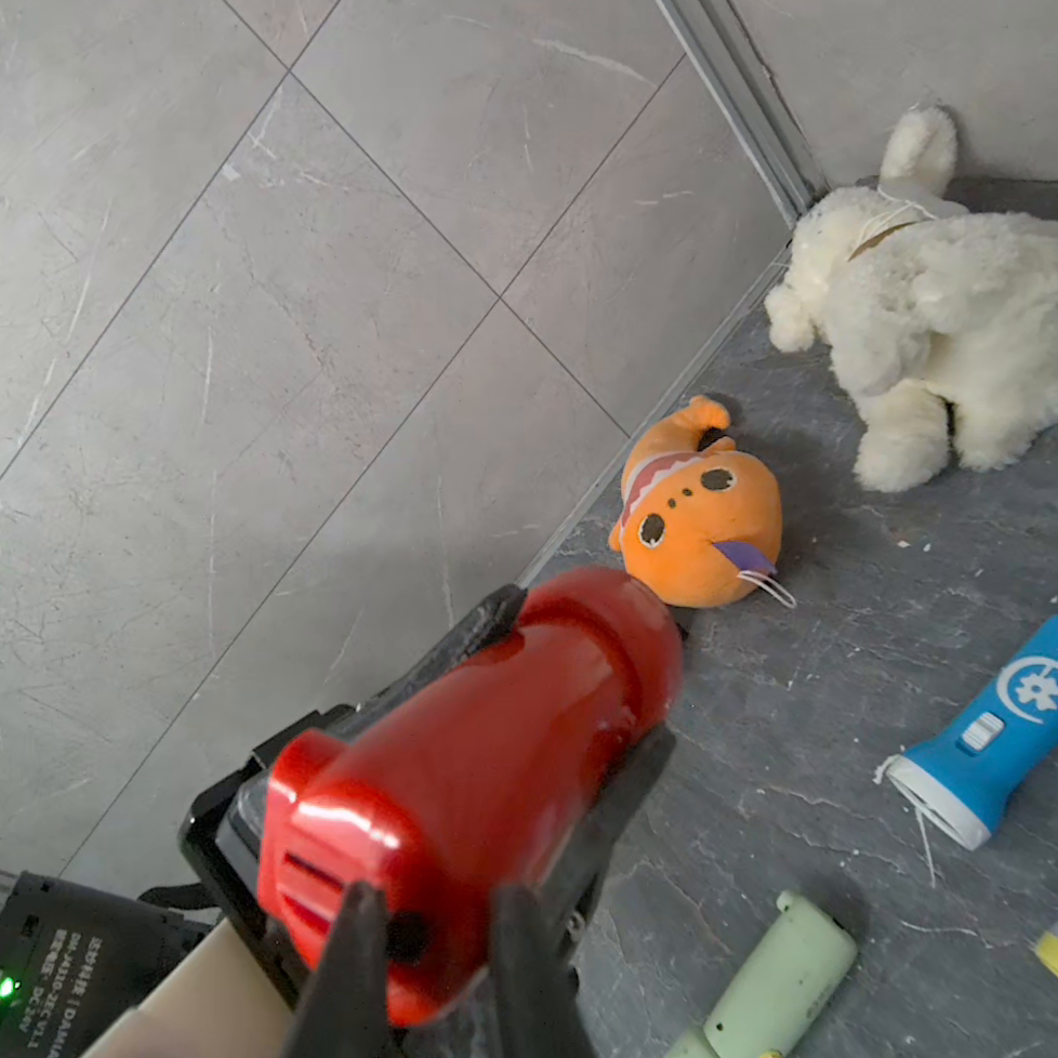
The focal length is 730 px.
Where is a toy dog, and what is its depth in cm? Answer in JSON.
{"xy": [701, 520], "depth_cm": 49.3}
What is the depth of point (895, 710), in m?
0.43
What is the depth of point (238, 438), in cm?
65.6
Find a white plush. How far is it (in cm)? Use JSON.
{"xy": [961, 318], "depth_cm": 41.3}
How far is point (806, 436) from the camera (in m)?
0.57
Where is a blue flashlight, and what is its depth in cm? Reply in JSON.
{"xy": [961, 774], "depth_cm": 35.3}
